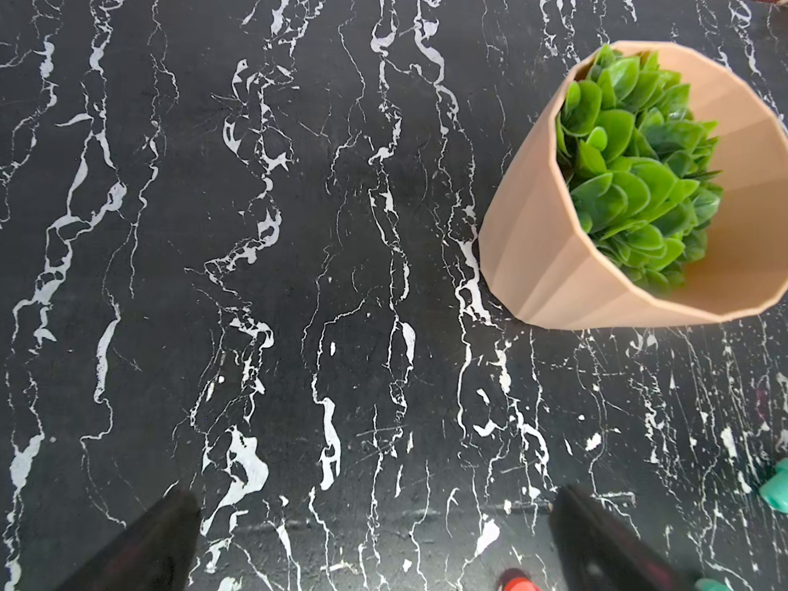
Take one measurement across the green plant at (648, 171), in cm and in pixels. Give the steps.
Real size: about 9.6 cm
Edges: (566, 94), (706, 225)
Apparent size = sqrt((706 - 566)^2 + (225 - 94)^2) = 192 px
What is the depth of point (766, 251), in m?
0.179
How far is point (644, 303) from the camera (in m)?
0.154
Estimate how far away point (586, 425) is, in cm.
26.0
